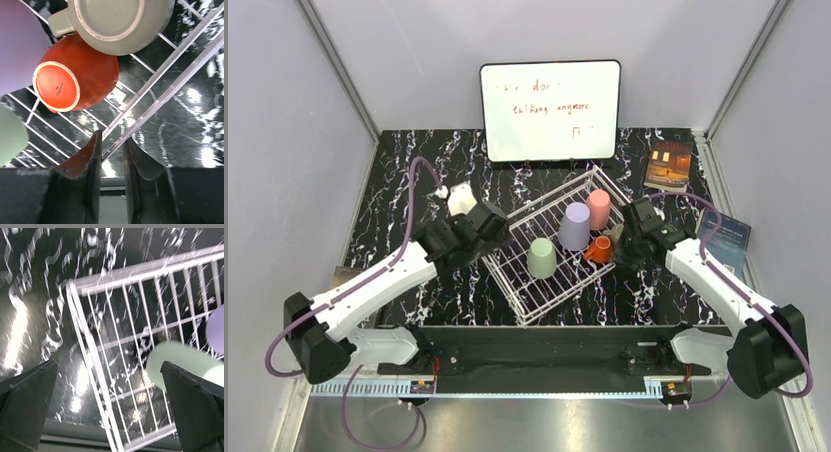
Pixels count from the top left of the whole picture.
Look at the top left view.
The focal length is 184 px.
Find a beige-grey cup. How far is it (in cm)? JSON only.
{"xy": [118, 21], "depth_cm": 9.4}
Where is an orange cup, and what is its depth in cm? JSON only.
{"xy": [76, 75], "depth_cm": 11.8}
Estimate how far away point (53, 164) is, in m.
0.337
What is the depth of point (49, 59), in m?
0.118
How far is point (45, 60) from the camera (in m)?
0.118
